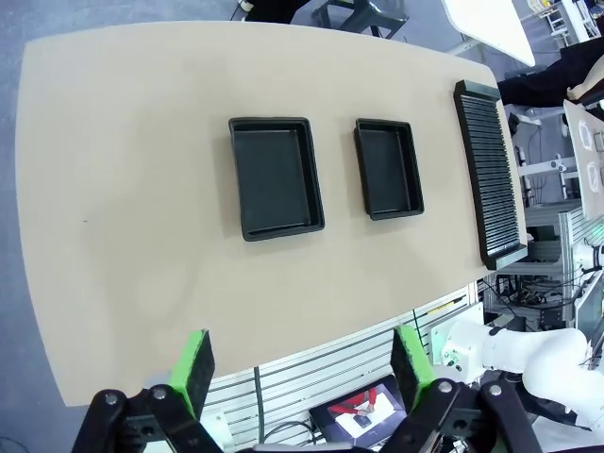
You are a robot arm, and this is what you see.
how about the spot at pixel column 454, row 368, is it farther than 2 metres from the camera no
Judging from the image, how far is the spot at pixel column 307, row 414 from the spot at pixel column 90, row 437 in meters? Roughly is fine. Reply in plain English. roughly 0.74 metres
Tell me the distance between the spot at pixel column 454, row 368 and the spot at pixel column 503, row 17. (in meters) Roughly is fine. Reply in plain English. Roughly 1.29 metres in a straight line.
